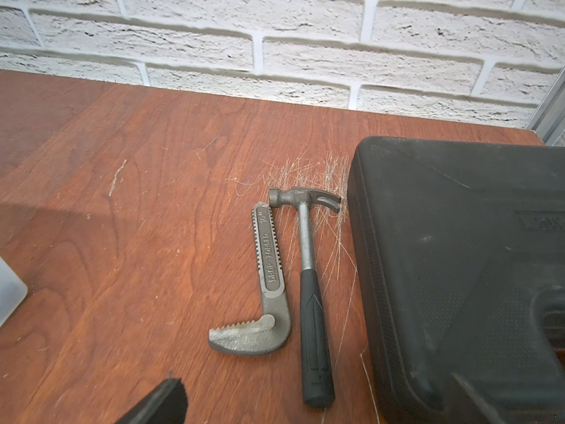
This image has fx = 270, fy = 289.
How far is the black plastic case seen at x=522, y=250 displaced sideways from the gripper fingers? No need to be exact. Right: 12 centimeters.
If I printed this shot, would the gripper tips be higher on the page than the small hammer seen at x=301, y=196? No.
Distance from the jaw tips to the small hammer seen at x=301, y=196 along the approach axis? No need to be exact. 17 centimeters.
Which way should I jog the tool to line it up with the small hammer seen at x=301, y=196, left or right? Left.
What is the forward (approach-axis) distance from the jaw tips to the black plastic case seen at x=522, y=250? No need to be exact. 7 centimeters.
